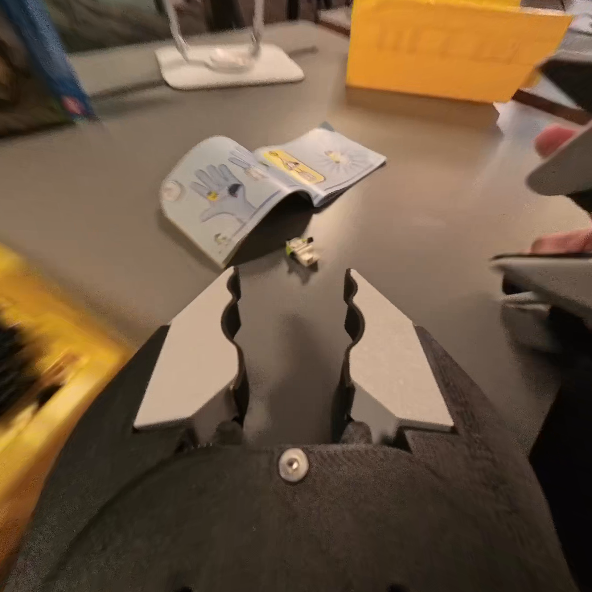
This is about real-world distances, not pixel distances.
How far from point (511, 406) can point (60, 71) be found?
1.714 ft

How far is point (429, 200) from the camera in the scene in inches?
10.58

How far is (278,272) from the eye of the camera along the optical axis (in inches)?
8.11

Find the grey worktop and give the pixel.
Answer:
(96, 205)

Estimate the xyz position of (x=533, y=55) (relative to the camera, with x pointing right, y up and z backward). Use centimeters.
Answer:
(33.2, 33.6, -34.7)

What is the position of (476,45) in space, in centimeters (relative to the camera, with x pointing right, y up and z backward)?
(25.4, 35.3, -35.0)

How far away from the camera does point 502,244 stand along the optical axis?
24.0 cm

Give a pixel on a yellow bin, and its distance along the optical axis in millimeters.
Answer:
(442,54), 365 millimeters

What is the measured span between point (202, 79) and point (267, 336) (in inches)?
17.48

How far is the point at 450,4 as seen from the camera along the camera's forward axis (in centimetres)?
32.1

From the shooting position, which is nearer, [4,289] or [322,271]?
[4,289]

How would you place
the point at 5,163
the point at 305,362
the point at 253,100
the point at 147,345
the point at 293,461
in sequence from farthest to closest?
the point at 253,100 > the point at 5,163 > the point at 305,362 > the point at 147,345 > the point at 293,461

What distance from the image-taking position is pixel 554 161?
0.129 meters

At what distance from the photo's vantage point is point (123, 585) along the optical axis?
3.7 cm

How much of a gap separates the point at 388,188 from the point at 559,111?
41.2 cm

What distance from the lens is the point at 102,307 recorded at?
17.9cm

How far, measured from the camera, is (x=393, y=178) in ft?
0.945

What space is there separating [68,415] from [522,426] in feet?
0.780

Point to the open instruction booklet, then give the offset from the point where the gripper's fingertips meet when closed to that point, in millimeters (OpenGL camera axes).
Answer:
(256,179), offset (-33, 83, -56)

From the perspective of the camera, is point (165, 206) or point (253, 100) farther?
point (253, 100)
